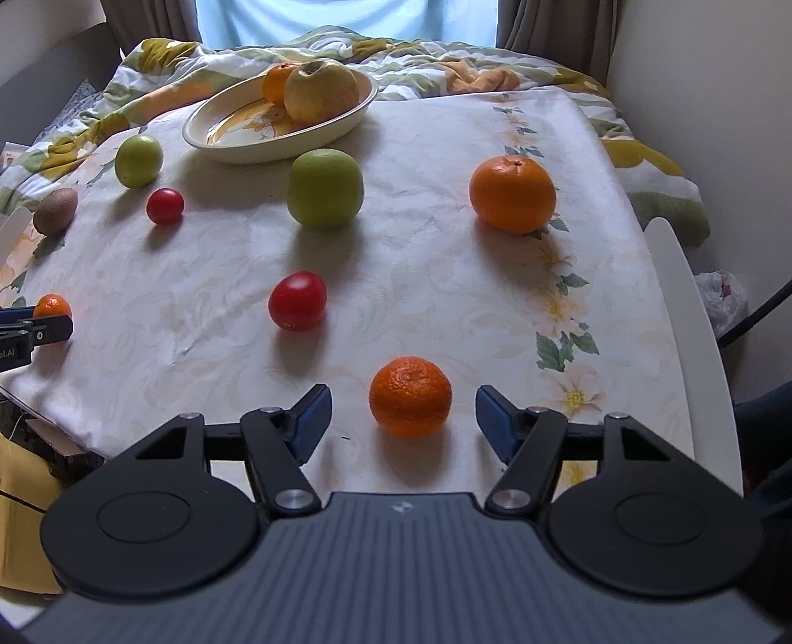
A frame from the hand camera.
How wide is the orange at [411, 392] where the fingers would close on it? Tell me briefly.

The orange at [411, 392]: about 3.4 centimetres.

Out of the small red fruit at [298, 300] and the green apple at [325, 180], which one is the farther away? Tell me briefly.

The green apple, by depth.

